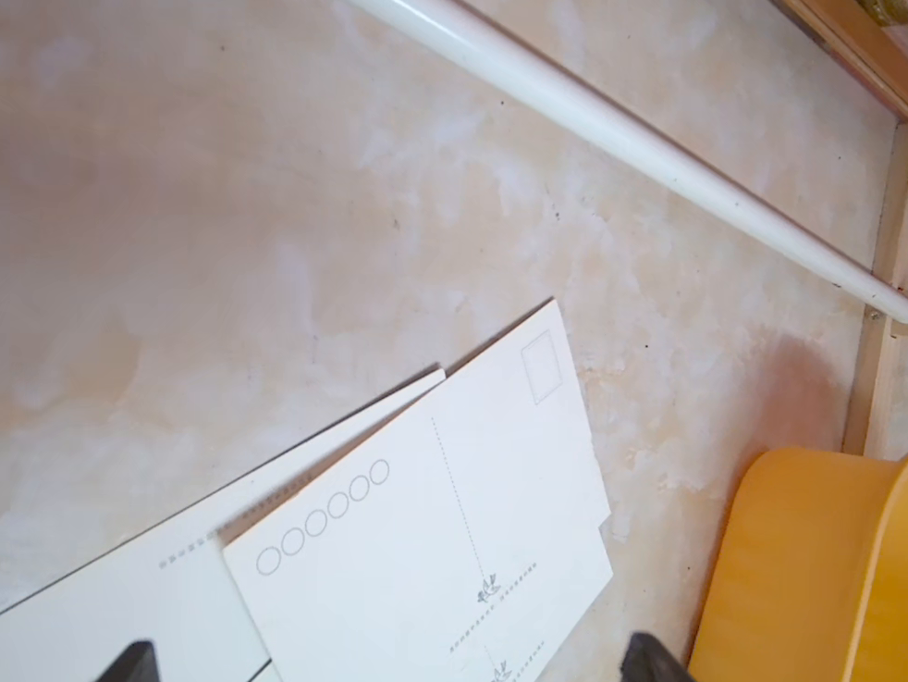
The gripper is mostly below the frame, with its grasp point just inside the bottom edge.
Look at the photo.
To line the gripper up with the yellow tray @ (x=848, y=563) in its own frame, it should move 19.2 centimeters to the right and 11.3 centimeters down.
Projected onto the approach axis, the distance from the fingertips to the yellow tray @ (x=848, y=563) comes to 12.3 centimeters.
